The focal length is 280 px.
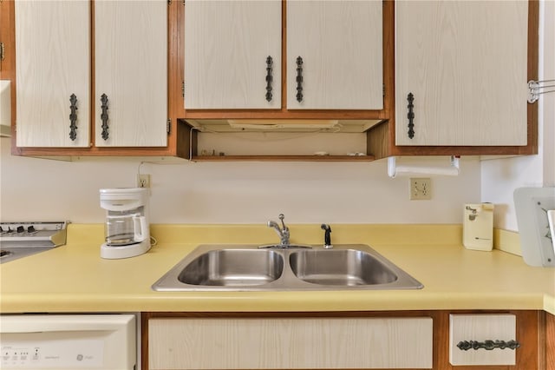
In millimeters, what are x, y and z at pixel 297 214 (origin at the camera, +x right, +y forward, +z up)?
(105, 1469, -154)

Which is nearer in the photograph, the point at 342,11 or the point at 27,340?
the point at 27,340

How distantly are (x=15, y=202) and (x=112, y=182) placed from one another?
1.65 ft

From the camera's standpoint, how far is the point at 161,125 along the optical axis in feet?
3.71

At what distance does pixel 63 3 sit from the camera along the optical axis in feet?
3.67

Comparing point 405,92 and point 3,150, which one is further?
point 3,150

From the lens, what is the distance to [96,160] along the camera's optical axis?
1449mm

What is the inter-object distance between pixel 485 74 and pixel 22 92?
1.83 m

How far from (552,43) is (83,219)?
2225 millimetres

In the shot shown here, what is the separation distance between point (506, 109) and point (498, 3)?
42 cm

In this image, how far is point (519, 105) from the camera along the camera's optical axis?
1123 millimetres

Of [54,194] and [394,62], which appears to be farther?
[54,194]

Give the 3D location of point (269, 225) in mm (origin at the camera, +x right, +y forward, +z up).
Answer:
(-39, 1342, -190)

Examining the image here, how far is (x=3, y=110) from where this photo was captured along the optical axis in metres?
1.11

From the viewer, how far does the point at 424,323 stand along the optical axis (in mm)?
813

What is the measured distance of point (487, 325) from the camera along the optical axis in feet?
2.67

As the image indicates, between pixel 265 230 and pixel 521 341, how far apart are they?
1004 millimetres

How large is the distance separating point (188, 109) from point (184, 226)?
608 millimetres

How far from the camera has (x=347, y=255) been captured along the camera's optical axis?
52.9 inches

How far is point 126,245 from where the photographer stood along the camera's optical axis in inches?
48.1

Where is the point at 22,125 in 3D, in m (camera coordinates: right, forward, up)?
(-1.01, 1.13, 0.24)

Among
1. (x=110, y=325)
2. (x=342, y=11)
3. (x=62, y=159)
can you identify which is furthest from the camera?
(x=62, y=159)

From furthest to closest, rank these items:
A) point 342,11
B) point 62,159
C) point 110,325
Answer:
point 62,159
point 342,11
point 110,325
